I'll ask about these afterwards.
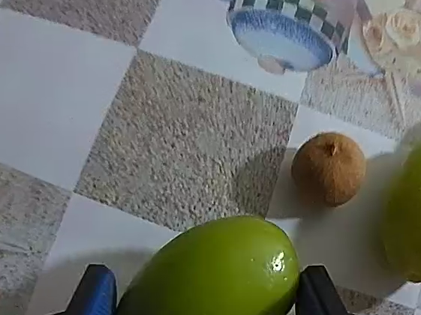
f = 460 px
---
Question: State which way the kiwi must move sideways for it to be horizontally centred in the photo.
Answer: left

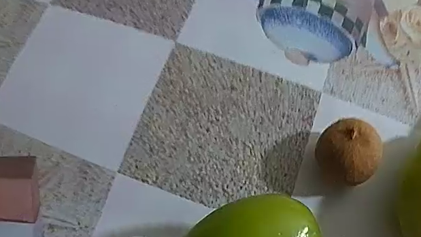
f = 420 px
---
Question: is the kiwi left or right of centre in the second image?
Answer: right

